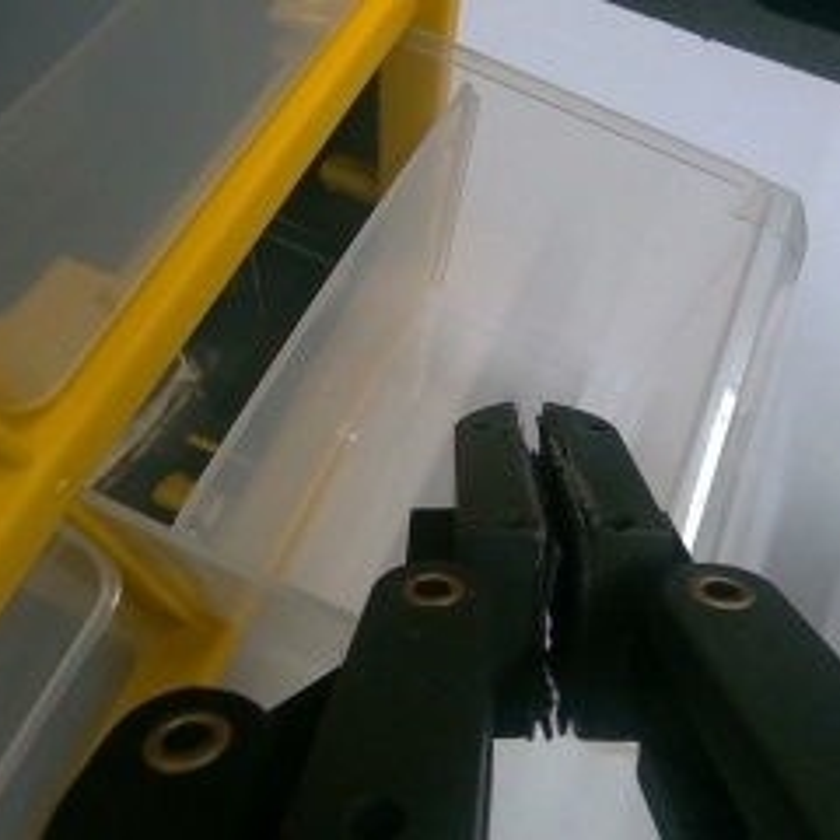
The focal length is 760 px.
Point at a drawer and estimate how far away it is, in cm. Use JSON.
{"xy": [568, 271], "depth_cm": 20.9}
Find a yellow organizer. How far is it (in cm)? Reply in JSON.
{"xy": [22, 407], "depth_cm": 9.3}
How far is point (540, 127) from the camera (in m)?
0.169
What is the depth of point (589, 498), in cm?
8.5
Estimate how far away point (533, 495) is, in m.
0.088
